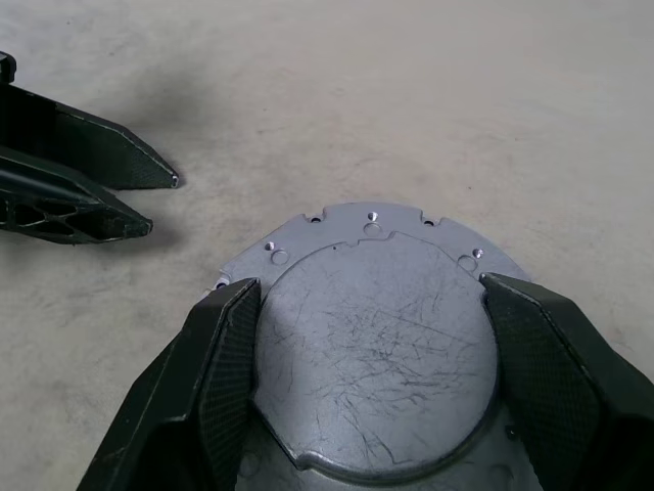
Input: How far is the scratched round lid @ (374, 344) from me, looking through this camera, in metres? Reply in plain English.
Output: The distance from the camera to the scratched round lid @ (374, 344) is 0.092 m.
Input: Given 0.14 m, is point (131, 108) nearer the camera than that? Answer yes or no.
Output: no
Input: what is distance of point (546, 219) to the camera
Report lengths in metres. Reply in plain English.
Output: In camera coordinates, point (546, 219) has a depth of 0.158 m.
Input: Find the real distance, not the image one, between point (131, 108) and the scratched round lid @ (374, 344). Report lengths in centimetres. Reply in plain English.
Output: The distance of point (131, 108) from the scratched round lid @ (374, 344) is about 19.3 cm.
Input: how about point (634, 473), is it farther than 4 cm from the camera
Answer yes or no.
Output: yes
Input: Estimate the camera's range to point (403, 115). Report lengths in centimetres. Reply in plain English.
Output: Measured from the camera, point (403, 115) is 20.3 cm away.
